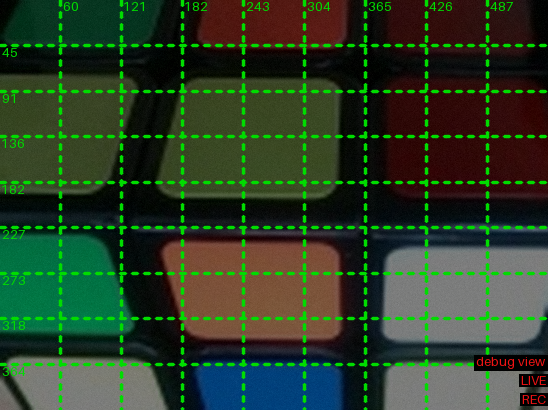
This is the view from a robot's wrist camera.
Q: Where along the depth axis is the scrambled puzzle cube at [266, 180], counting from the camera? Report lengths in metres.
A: ~0.060 metres
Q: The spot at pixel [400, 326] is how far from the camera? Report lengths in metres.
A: ~0.065 metres
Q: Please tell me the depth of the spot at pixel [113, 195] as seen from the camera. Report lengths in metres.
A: ~0.061 metres
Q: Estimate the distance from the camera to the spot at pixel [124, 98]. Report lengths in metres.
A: ~0.068 metres
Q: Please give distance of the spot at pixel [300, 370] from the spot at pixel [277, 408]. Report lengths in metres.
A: ~0.007 metres
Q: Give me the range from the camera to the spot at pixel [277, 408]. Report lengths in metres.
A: ~0.075 metres
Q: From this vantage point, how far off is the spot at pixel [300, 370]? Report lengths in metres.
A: ~0.071 metres
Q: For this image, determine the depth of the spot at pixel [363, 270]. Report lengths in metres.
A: ~0.060 metres
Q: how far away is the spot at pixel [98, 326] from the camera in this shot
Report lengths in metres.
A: ~0.069 metres
